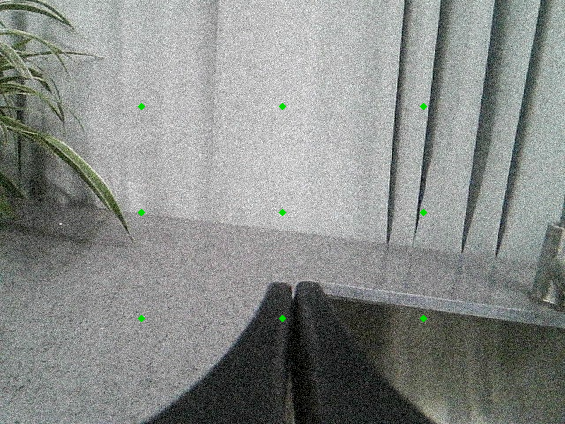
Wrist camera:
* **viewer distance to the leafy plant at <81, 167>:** 506mm
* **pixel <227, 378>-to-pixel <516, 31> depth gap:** 499mm
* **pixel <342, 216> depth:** 650mm
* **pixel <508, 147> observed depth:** 606mm
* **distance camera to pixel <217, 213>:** 689mm
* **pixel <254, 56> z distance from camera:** 628mm
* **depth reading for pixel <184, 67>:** 644mm
